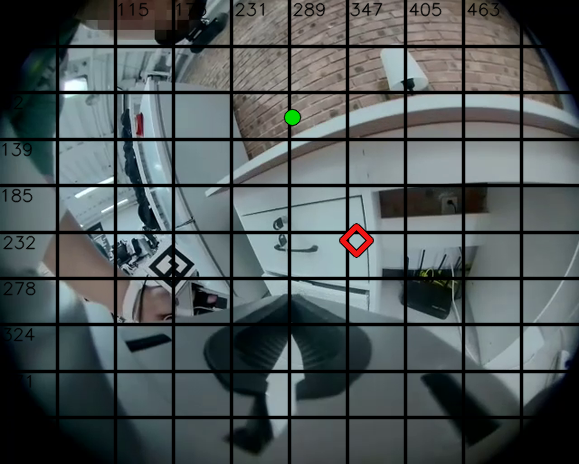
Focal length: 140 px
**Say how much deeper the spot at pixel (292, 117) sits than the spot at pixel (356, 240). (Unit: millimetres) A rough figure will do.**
445 mm.

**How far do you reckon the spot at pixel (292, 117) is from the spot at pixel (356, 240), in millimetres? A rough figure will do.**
789 mm.

